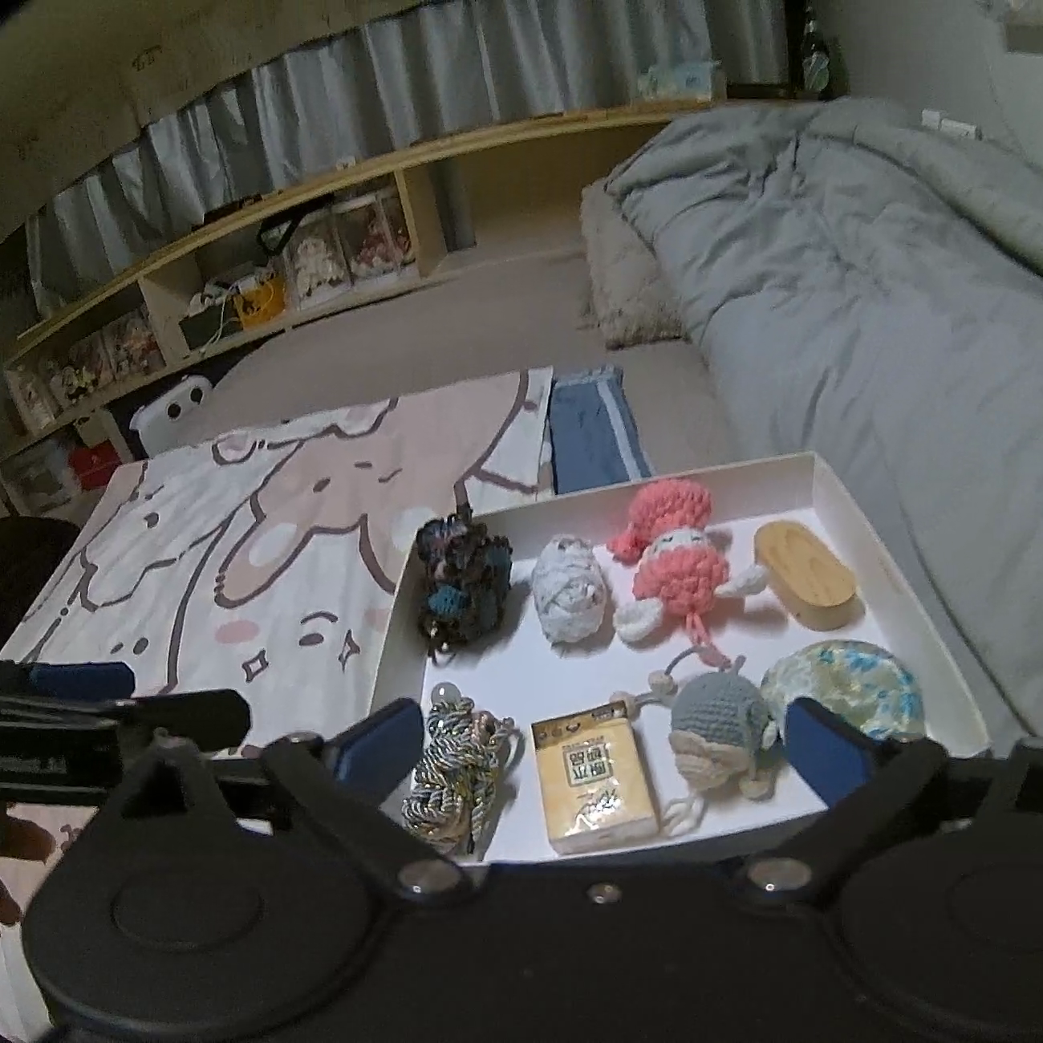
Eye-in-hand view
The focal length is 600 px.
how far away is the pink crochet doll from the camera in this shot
around 0.360 m
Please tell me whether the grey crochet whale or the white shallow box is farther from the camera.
the white shallow box
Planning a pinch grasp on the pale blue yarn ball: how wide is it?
around 0.048 m
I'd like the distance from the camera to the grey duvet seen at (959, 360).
around 0.348 m
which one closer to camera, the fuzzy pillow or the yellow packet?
the yellow packet
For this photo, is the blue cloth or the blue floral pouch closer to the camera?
the blue floral pouch
